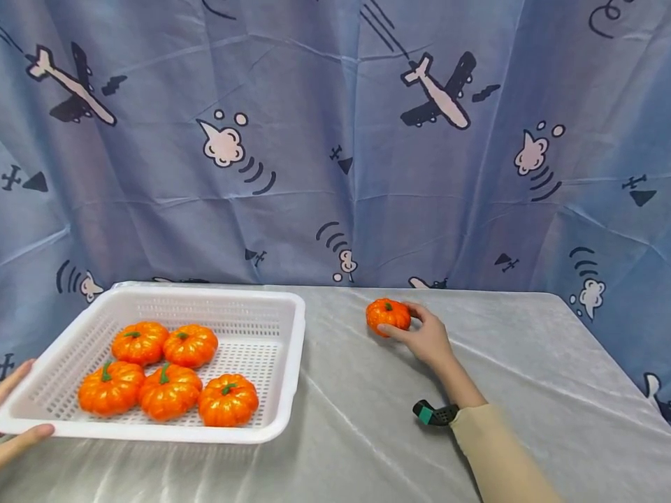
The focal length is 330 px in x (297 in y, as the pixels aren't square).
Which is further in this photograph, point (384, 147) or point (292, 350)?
point (384, 147)

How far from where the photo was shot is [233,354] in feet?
1.953

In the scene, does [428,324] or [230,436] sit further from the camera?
[428,324]

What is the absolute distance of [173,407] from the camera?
469 millimetres

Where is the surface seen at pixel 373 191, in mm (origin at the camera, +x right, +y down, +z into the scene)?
(73, -127, 638)

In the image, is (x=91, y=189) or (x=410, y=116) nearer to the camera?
(x=410, y=116)

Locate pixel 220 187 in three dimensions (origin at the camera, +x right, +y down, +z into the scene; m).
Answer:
(-0.220, -0.135, 0.639)

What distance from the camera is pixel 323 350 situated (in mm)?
611

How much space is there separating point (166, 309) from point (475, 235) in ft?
2.146

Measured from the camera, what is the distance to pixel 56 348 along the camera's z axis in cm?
47.8

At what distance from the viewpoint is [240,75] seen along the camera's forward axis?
1.794 ft

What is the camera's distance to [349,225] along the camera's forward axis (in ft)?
2.221

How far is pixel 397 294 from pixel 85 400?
0.571 metres

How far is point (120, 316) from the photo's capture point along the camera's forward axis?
1.918ft

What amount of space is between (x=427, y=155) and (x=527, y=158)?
0.190m

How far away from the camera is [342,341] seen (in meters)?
0.630

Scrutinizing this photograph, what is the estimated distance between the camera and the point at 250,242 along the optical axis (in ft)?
2.320

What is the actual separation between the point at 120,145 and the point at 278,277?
15.76 inches

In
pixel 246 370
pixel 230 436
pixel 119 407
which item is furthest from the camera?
pixel 246 370

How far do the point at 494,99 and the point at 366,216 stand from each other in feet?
0.988

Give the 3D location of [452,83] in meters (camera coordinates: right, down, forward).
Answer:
(0.194, -0.308, 0.553)

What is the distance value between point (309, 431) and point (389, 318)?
0.771 feet

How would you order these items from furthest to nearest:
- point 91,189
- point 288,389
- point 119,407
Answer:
point 91,189
point 119,407
point 288,389
